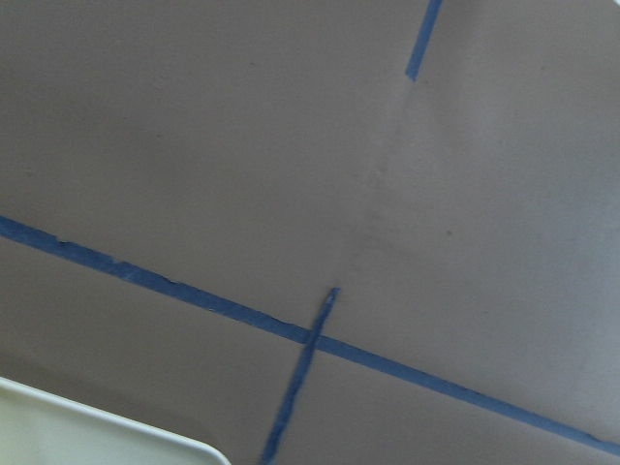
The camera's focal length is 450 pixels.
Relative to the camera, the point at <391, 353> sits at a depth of 33cm.
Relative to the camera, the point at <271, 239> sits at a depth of 30cm.
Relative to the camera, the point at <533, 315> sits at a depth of 38cm.
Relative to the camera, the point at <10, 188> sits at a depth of 24cm.
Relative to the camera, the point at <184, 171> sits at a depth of 28cm.
